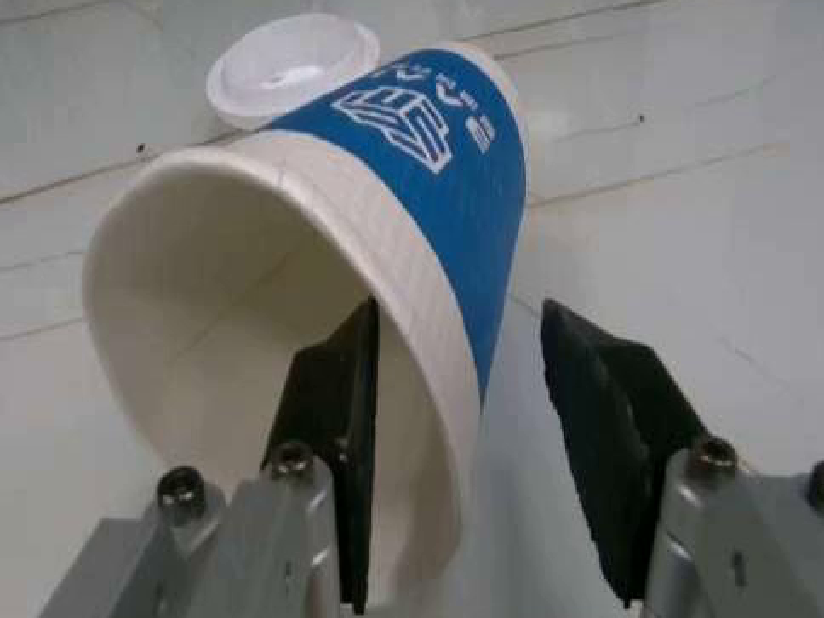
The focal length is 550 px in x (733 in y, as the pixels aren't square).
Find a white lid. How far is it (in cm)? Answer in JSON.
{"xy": [293, 60], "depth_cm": 32.8}
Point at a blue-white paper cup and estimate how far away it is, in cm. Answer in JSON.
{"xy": [429, 147], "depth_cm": 12.9}
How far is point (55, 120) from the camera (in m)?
0.327
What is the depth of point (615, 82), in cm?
26.9
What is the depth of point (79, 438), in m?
0.169
